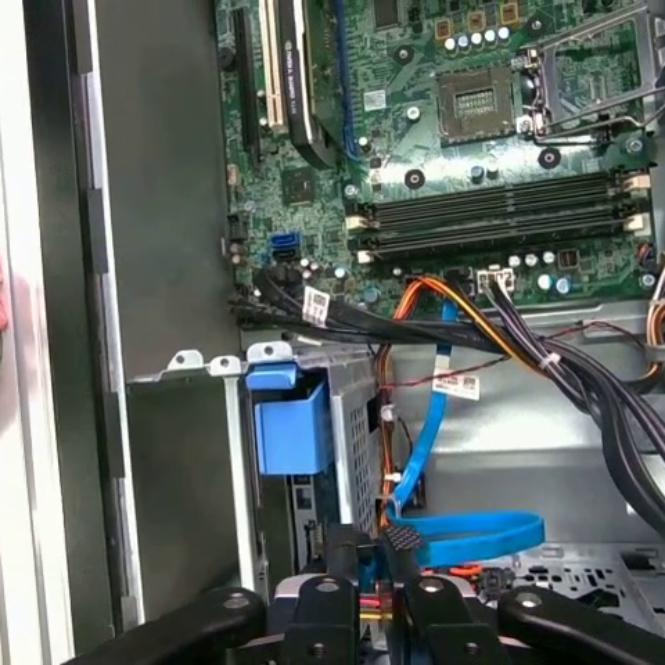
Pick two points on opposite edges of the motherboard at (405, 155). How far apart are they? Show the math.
Physical size ~ 25.0 cm
Endpoints: (227, 158), (653, 152)
Apparent size = sqrt((653 - 227)**2 + (158 - 152)**2) = 426 px
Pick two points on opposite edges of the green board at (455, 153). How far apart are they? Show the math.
Physical size ~ 24.7 cm
Endpoints: (226, 160), (649, 148)
Apparent size = sqrt((649 - 226)**2 + (160 - 148)**2) = 423 px
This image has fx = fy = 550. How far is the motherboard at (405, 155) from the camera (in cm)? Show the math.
Distance = focal length * physical size / apparent size = 550 * 25.0 / 426 = 32.3 cm
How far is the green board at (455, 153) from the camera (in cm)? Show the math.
Distance = focal length * physical size / apparent size = 550 * 24.7 / 423 = 32.1 cm
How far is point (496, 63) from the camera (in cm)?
30.9
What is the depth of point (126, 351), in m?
0.209
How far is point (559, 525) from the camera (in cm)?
32.1
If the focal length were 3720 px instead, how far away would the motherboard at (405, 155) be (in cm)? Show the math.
Distance = focal length * physical size / apparent size = 3720 * 25.0 / 426 = 218.3 cm
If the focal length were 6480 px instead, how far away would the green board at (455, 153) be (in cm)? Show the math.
Distance = focal length * physical size / apparent size = 6480 * 24.7 / 423 = 378.4 cm
